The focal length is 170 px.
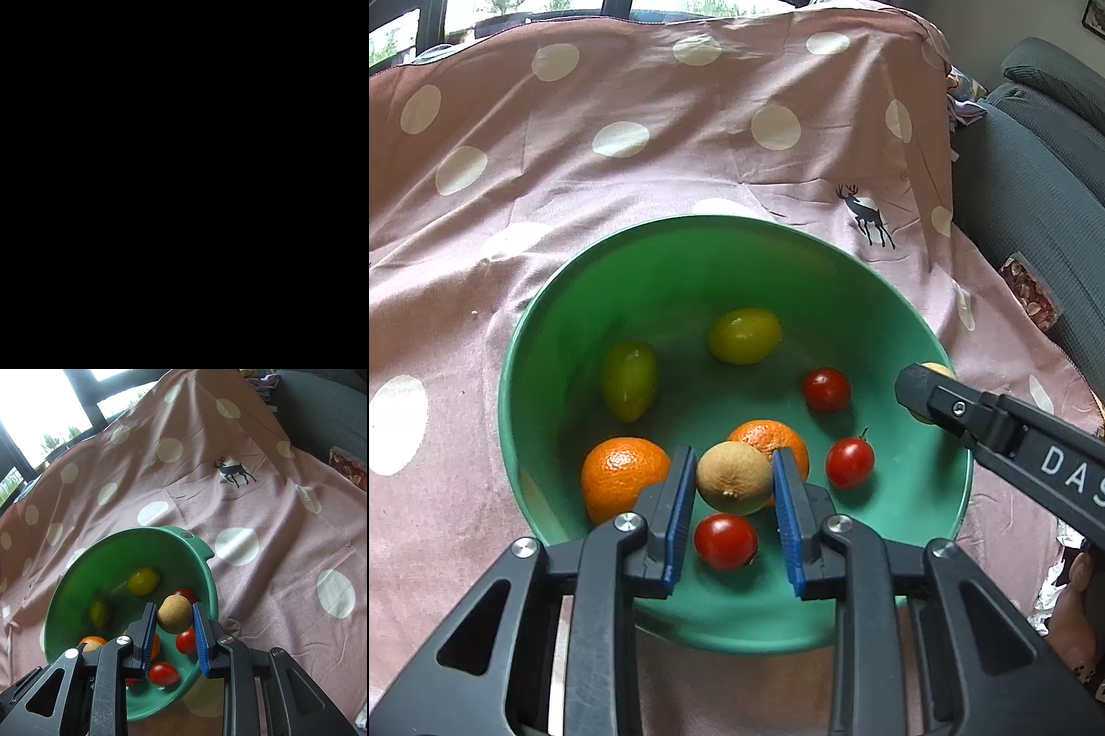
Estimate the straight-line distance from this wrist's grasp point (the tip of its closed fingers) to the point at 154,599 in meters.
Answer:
0.101

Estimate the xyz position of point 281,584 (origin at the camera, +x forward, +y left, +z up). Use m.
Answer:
(0.189, -0.121, -0.039)

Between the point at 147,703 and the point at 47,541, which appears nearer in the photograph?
the point at 147,703

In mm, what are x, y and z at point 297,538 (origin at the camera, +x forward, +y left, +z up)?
(224, -174, 24)

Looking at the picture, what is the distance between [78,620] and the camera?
0.663ft

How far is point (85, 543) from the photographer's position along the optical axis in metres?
0.361

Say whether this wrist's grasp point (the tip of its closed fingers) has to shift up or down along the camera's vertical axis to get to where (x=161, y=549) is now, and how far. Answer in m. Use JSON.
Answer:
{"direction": "up", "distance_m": 0.048}

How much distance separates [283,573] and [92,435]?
4.173ft

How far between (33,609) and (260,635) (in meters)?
0.434

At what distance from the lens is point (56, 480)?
0.414 m

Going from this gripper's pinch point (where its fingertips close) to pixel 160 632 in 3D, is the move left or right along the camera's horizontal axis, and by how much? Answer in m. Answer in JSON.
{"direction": "left", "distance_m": 0.022}

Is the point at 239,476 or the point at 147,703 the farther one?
the point at 239,476

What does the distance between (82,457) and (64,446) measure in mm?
805

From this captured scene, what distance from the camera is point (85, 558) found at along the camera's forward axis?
207mm

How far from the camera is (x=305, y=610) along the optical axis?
16.0 cm

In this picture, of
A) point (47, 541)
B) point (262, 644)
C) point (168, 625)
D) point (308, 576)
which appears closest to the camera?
point (168, 625)

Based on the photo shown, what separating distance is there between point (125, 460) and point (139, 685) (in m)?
0.503

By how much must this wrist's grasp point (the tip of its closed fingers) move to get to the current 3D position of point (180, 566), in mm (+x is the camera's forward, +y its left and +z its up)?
(68, -1, 29)

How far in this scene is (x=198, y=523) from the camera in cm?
28.1

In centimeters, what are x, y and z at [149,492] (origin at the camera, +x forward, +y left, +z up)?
(39.5, 8.0, 14.4)

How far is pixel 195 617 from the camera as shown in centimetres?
10.6

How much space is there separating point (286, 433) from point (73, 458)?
64.3 centimetres

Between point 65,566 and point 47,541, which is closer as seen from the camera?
point 65,566

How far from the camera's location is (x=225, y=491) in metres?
0.314

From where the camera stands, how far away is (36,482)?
405mm

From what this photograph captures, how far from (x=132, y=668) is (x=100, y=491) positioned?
18.63 inches

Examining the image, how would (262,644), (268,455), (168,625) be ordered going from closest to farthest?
1. (168,625)
2. (262,644)
3. (268,455)
